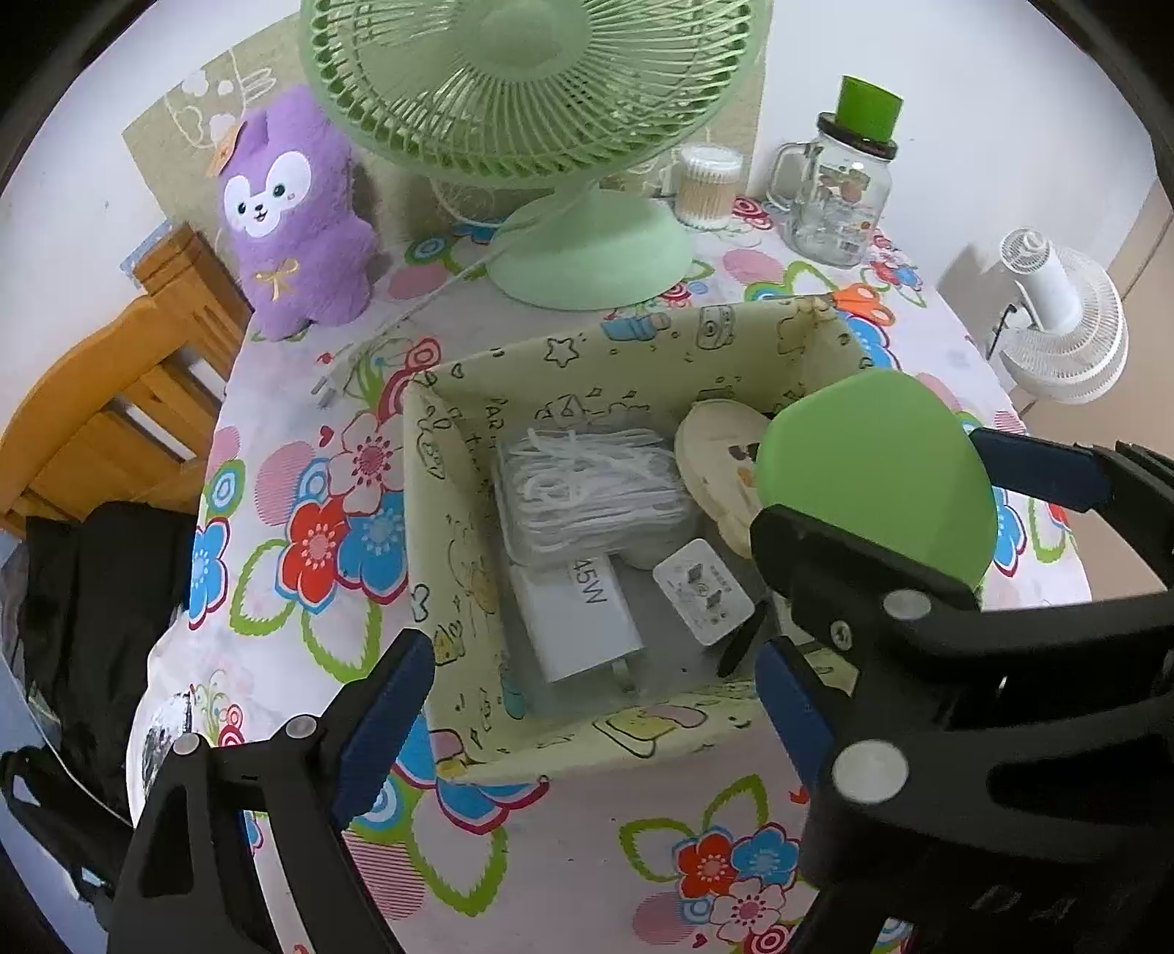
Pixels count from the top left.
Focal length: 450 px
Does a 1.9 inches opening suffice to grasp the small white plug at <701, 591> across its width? Yes
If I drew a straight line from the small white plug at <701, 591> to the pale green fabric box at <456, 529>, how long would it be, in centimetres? 9.9 centimetres
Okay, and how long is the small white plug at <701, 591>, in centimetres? 4.0 centimetres
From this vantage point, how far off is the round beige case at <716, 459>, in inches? 7.4 inches
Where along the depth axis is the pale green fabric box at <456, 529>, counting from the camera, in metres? 0.166 metres
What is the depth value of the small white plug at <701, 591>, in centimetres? 17.5 centimetres
